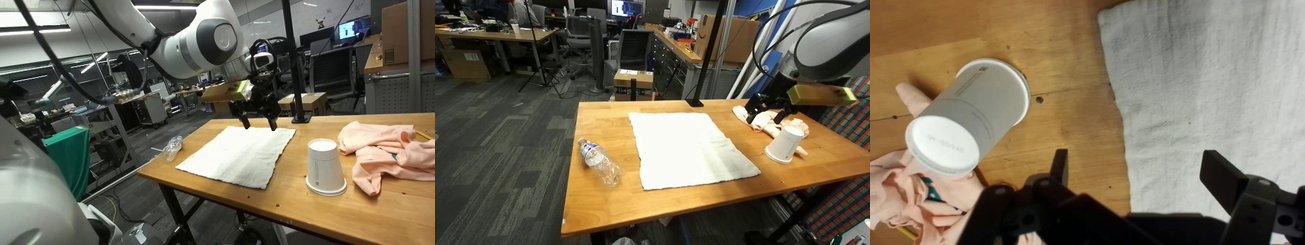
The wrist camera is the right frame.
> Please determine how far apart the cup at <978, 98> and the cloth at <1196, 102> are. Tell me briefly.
Roughly 24.1cm.
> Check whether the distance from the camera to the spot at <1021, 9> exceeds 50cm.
nope
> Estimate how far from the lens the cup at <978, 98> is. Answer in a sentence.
The depth is 22.5cm.
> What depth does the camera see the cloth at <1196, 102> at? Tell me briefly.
About 30.1cm from the camera.
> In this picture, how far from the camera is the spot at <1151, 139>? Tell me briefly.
Around 32.9cm.
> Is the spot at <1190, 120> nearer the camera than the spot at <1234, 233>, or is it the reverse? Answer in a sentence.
That's the spot at <1234, 233>.
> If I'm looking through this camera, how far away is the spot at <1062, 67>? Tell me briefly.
About 28.9cm.
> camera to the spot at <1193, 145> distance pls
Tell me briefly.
Maybe 33.0cm.
